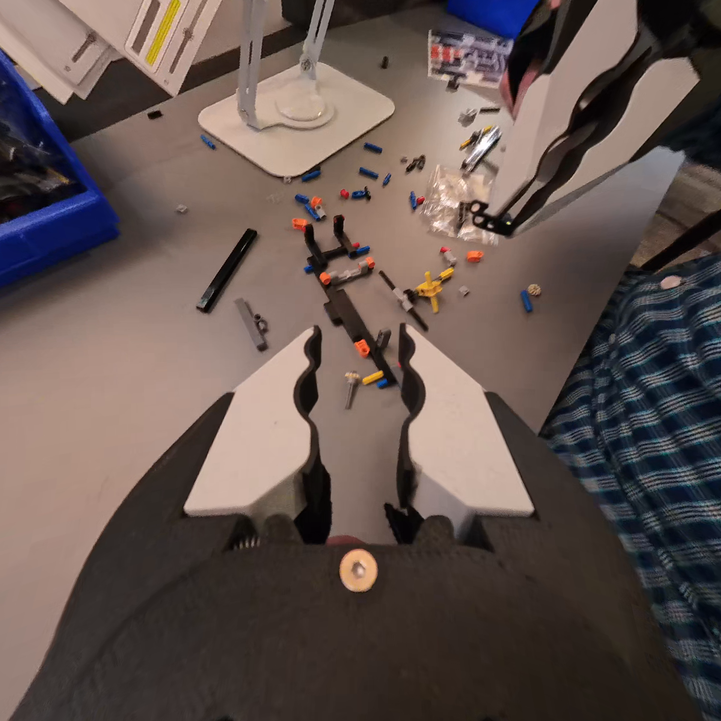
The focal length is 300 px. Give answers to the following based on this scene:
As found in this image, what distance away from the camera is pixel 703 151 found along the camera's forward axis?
0.268 metres

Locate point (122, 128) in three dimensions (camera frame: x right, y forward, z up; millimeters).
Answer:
(-285, 362, 278)

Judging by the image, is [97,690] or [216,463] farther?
[216,463]

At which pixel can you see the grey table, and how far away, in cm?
(116,390), 23.7 cm

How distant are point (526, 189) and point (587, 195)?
32.0cm

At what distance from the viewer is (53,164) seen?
0.835ft

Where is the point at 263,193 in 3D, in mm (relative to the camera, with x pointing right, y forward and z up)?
(-108, 337, 186)

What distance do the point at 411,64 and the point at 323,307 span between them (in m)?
0.478

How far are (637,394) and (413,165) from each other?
13.08 inches

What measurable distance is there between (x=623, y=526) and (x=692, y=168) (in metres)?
2.489

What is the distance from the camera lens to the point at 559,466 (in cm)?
7.0

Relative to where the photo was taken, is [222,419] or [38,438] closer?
[222,419]

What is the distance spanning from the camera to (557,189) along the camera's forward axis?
15.8 cm

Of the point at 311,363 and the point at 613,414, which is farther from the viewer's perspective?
the point at 613,414

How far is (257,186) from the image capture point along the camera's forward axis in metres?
0.342

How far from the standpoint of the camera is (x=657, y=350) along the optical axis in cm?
22.0

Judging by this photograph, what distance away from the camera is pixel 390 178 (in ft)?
1.200

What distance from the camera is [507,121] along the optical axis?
0.435m
